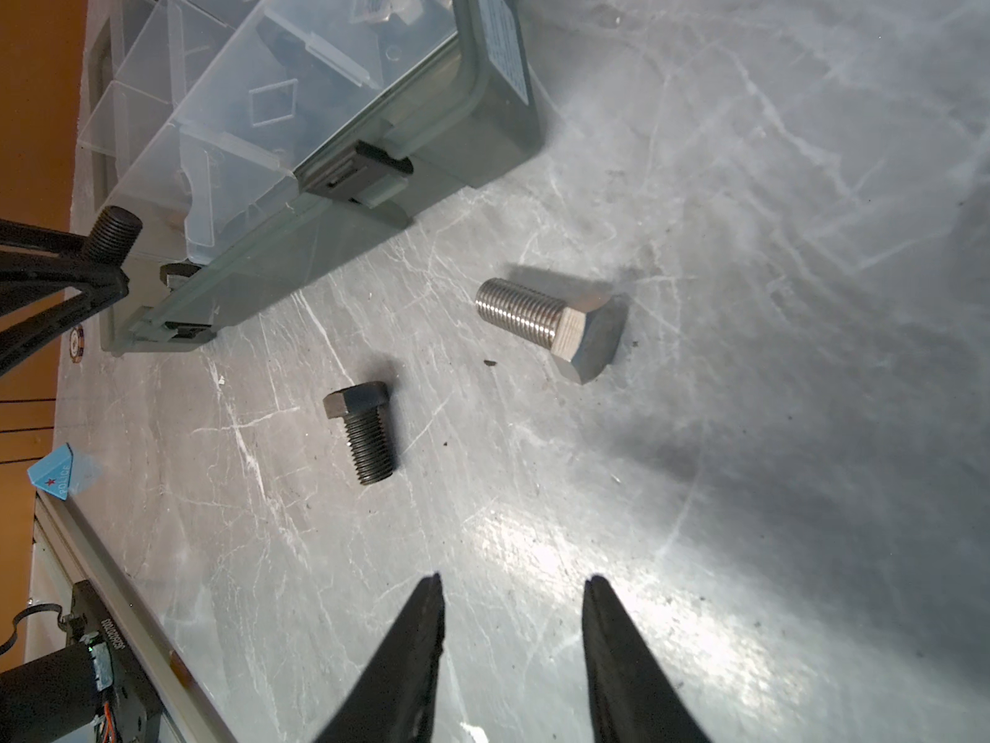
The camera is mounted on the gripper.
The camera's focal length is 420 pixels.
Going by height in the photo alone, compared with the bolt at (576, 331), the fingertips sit lower.
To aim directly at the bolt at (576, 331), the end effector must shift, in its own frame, up.
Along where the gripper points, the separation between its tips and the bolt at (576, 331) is 1.9 inches.
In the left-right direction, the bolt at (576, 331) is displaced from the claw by 0.8 inches to the right.
